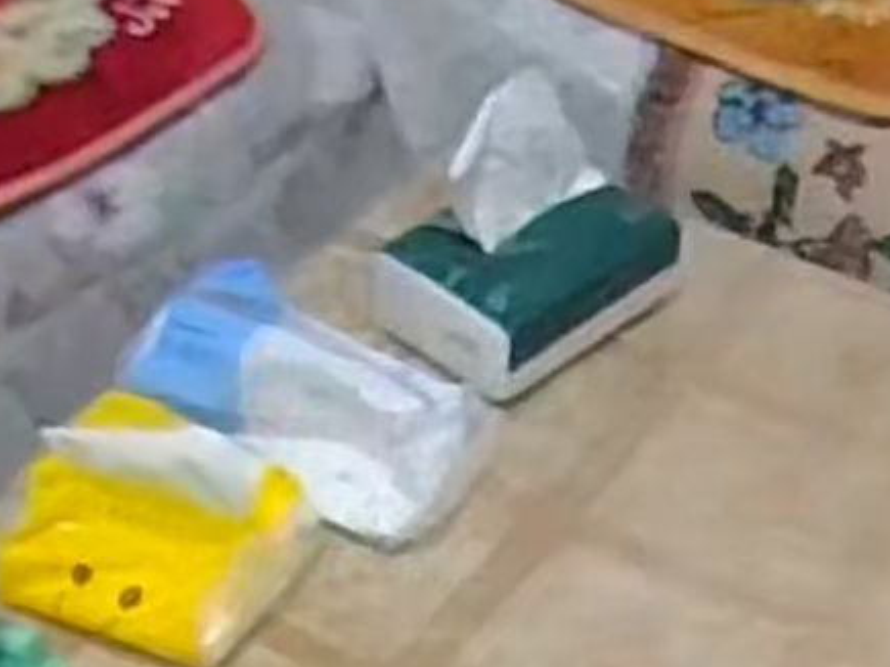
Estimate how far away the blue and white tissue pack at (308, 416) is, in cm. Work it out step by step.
Edge pixels: (156, 310), (463, 495)
True size ≈ 14.8 cm
Size in the image = √((463 - 156)² + (495 - 310)²) = 358 px
Focal length ≈ 1600 px
Depth = focal length · true size / size in the image = 1600 · 14.8 / 358 = 66.1 cm
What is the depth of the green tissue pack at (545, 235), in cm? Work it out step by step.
Edge pixels: (381, 328), (588, 142)
True size ≈ 12.4 cm
Size in the image = √((588 - 381)² + (328 - 142)²) = 278 px
Depth = focal length · true size / size in the image = 1600 · 12.4 / 278 = 71.4 cm
